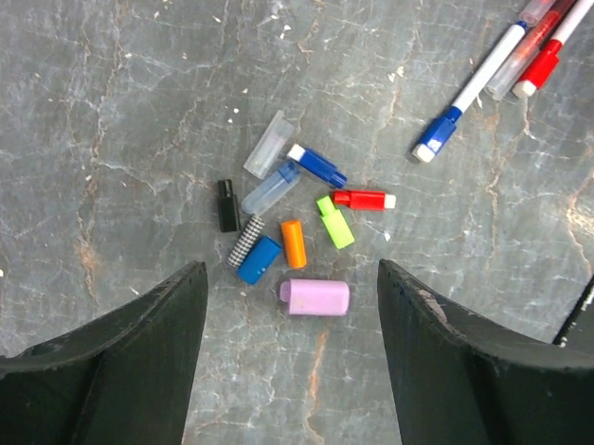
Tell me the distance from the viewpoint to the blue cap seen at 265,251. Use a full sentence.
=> The camera is separated from the blue cap seen at 265,251 by 10.4 inches.
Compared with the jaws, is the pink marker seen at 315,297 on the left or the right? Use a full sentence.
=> With respect to the fingers, the pink marker seen at 315,297 is located on the right.
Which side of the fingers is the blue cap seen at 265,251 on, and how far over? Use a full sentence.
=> Centering the tool tip on the blue cap seen at 265,251 calls for a sideways translation of 0.7 inches to the left.
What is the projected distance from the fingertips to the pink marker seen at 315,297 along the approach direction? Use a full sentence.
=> The pink marker seen at 315,297 lies ahead of the gripper tips, along the gripper axis, by 2.0 inches.
